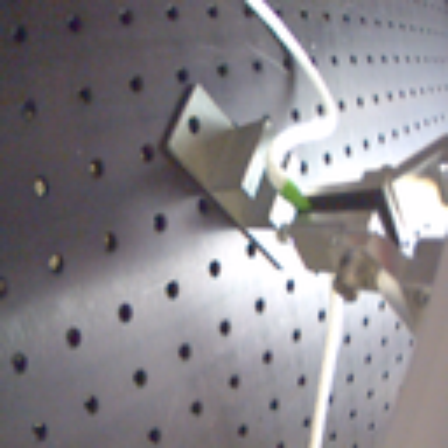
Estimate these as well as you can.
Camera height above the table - 15.5 centimeters.
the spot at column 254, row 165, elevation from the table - 2.9 centimeters.
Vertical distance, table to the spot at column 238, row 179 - 2.5 centimeters.
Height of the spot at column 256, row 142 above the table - 2.7 centimeters.
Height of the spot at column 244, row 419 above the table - 0.0 centimeters.
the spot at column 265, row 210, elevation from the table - 2.3 centimeters.
